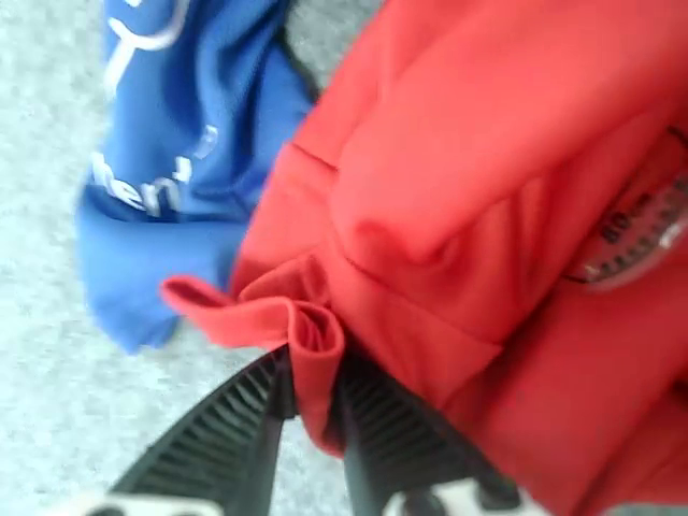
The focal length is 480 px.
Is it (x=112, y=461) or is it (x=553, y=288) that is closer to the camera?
(x=553, y=288)

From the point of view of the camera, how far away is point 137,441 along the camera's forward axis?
0.205m

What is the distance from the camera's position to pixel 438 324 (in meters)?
0.114

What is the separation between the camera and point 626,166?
9.9 cm

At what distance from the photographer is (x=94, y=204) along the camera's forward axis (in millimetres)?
176

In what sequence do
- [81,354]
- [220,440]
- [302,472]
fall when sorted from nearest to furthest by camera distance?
1. [220,440]
2. [302,472]
3. [81,354]

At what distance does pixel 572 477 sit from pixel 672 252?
0.051m

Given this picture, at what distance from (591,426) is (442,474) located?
0.039 meters

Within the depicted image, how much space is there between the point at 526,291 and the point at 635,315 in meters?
0.022

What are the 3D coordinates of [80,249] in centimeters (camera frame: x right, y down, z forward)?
(-9.3, -0.3, 17.3)

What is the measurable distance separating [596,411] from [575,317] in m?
0.019

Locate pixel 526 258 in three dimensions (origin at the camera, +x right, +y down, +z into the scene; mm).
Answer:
(41, 0, 108)

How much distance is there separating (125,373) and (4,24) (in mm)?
207

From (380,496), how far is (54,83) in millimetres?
246

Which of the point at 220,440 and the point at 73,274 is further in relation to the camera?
the point at 73,274

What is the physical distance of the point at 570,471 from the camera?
3.96 inches

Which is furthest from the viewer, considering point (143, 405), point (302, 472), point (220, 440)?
point (143, 405)

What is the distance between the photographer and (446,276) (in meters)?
0.112

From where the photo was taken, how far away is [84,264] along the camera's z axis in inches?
6.84

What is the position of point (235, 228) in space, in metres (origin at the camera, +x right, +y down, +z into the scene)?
(-0.034, -0.010, 0.155)

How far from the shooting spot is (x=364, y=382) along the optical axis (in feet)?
0.363

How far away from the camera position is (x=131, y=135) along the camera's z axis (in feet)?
0.517

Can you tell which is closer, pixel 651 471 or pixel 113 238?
pixel 651 471
